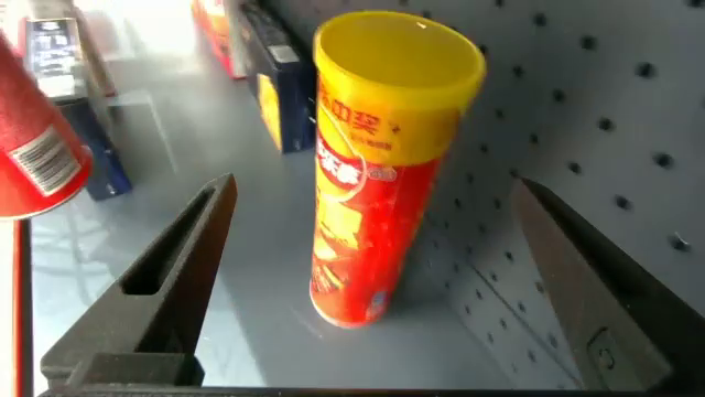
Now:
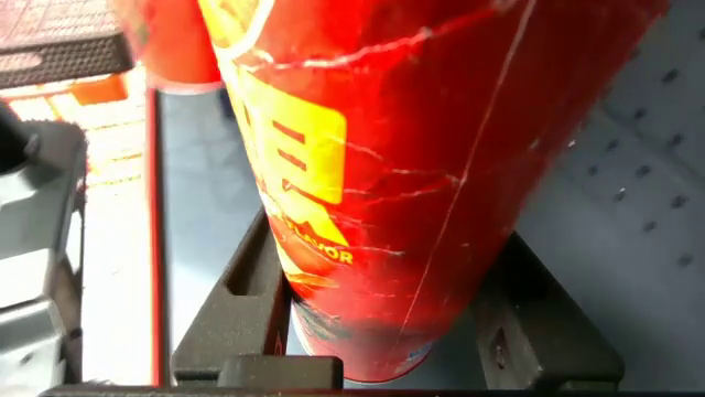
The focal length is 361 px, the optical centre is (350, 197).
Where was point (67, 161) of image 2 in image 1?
out of view
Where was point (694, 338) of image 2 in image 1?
[463, 340]
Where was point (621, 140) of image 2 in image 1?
hidden
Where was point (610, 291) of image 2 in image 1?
[412, 314]
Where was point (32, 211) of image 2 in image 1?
out of view
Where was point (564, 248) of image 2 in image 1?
hidden
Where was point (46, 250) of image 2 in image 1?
out of view
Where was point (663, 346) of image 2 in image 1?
[444, 351]
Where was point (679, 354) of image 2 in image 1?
[453, 355]
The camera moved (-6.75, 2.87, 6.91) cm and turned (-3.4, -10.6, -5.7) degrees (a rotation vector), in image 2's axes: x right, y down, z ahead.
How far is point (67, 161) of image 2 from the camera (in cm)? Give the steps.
Match in image 1: out of view, so can't triangulate
Estimated depth ≈ 41.0 cm
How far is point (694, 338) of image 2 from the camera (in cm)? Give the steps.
Match in image 1: (463, 340)
Lens distortion: small
Corrected for the turn = (463, 340) rotated by (3.4, 10.6, 5.7) degrees = (523, 340)
Shift in x = 523 - 694 = -171 px
Pixels from centre = 523 - 350 = 173 px
Depth = (focal length × move right - pixels from centre × move ahead) / shift = (361 × (-6.75) - 173 × 6.91) / (-171) = (-2436.75 - 1195.43) / (-171) = -3632.18 / (-171) = 21.2 cm
